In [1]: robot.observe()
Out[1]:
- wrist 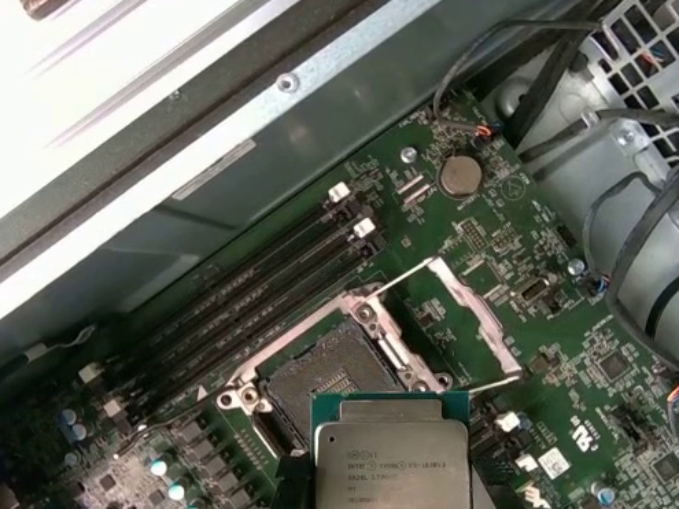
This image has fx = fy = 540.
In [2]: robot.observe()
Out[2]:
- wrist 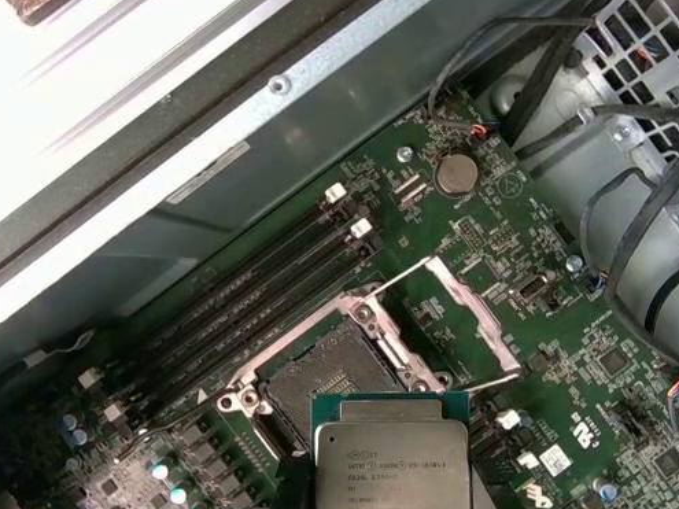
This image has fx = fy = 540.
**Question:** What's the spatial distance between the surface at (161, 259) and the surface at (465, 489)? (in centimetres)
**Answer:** Around 16.1cm.

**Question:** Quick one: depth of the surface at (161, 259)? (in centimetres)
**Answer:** Around 24.0cm.

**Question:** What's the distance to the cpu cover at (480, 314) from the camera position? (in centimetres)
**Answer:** Around 25.3cm.

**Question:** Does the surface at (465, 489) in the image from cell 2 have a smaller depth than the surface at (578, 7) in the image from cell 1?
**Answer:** Yes.

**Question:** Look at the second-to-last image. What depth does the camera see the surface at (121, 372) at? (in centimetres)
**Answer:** Around 27.4cm.

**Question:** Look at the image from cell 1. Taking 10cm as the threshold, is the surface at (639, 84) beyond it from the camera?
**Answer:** Yes.

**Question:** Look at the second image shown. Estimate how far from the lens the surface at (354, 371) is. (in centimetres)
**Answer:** Around 26.9cm.

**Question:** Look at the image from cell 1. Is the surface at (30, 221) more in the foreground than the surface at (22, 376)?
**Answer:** Yes.

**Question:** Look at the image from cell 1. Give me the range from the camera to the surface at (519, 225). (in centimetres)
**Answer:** Around 26.9cm.

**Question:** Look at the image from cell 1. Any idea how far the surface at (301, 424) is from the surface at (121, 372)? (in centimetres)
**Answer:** Around 9.4cm.

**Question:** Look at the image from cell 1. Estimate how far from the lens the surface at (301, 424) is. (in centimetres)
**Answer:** Around 26.9cm.

